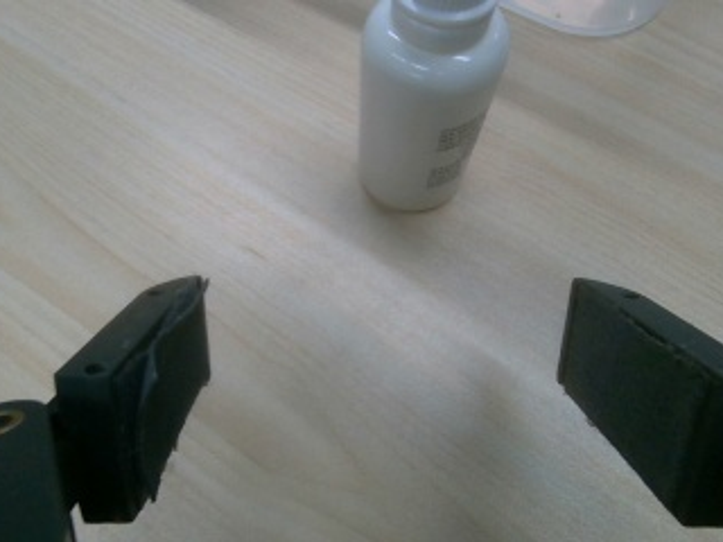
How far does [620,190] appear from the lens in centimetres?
14.8

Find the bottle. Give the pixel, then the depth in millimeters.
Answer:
[430, 114], 101 millimeters

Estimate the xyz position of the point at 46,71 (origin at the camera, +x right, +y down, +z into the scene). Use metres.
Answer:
(-0.105, -0.067, 0.157)

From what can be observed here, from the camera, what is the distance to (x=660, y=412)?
0.236 ft

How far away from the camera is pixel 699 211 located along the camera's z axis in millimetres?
146

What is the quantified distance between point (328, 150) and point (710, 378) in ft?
0.37

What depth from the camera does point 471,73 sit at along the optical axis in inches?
3.72

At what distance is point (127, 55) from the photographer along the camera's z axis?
0.528 ft

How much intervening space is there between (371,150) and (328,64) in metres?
0.06

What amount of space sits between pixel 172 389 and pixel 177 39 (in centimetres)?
13.6

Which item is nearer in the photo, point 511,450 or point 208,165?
point 511,450

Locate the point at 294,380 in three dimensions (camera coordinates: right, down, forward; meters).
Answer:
(-0.017, 0.027, 0.122)

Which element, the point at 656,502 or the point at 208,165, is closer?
the point at 656,502

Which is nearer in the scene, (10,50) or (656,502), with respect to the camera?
(656,502)

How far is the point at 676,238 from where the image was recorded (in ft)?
0.47

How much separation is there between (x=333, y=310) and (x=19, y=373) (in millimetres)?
81

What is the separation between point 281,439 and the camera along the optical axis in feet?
0.38

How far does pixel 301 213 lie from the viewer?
0.14 metres
